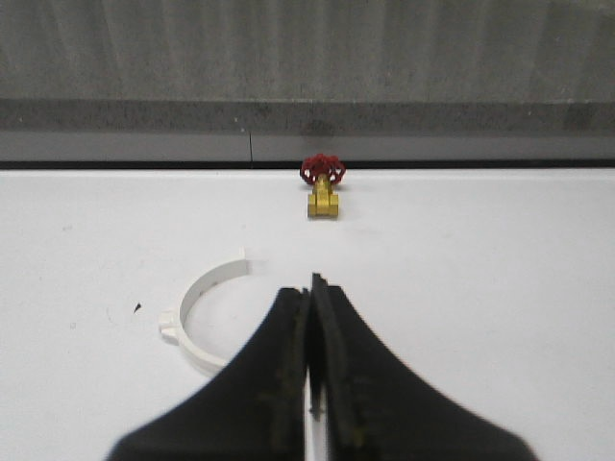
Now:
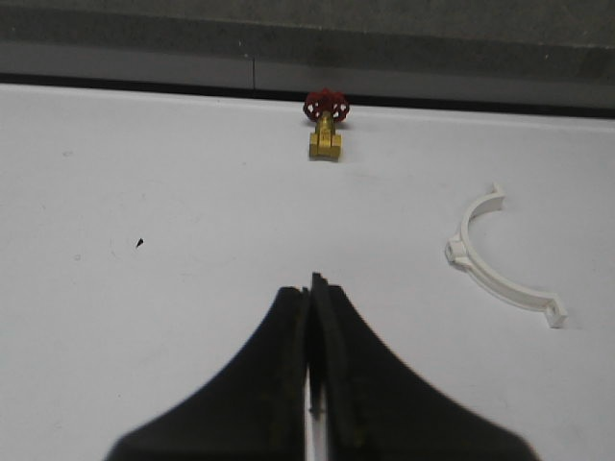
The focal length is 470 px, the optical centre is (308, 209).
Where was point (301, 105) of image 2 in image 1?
[298, 171]
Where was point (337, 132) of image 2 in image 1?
[335, 192]
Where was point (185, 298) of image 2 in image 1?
[183, 361]
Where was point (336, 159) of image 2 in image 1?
[335, 218]
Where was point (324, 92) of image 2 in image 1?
[319, 156]
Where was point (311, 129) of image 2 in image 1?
[309, 191]
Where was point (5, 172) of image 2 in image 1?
[6, 248]
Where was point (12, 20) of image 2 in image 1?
[22, 109]
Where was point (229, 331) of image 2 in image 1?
hidden
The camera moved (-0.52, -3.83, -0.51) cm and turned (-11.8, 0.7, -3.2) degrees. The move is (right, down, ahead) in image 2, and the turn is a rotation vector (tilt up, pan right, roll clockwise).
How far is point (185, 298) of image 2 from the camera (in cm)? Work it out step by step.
Match in image 1: (183, 361)
Lens distortion: small
Corrected for the turn = (183, 361) rotated by (11.8, -0.7, 3.2) degrees = (177, 253)
Parallax in y = 253 − 298 = -45 px
Pixels from centre = 253 − 209 = 44 px
Depth = (focal length × move down − pixels from centre × move ahead) ÷ parallax = (470 × (-3.83) − 44 × (-0.51)) ÷ (-45) = (-1800.1 − (-22.44)) ÷ (-45) = -1777.66 ÷ (-45) = 39.5 cm
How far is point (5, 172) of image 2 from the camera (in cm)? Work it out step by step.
Match in image 1: (6, 248)
Lens distortion: small
Corrected for the turn = (6, 248) rotated by (11.8, -0.7, 3.2) degrees = (-4, 133)
Parallax in y = 133 − 172 = -39 px
Pixels from centre = 133 − 209 = -76 px
Depth = (focal length × move down − pixels from centre × move ahead) ÷ parallax = (470 × (-3.83) − (-76) × (-0.51)) ÷ (-39) = (-1800.1 − 38.76) ÷ (-39) = -1838.86 ÷ (-39) = 47.2 cm
